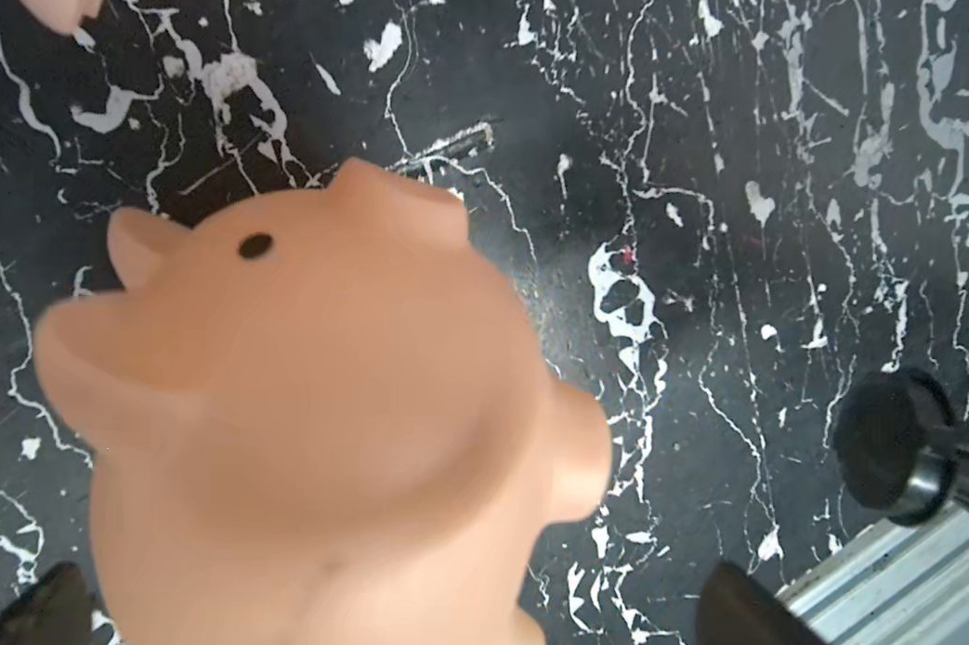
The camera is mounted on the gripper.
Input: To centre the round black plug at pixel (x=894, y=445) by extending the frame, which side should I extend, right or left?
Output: Right
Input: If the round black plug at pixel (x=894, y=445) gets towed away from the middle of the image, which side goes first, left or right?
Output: Right
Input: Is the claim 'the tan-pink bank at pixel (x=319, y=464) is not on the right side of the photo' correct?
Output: Yes
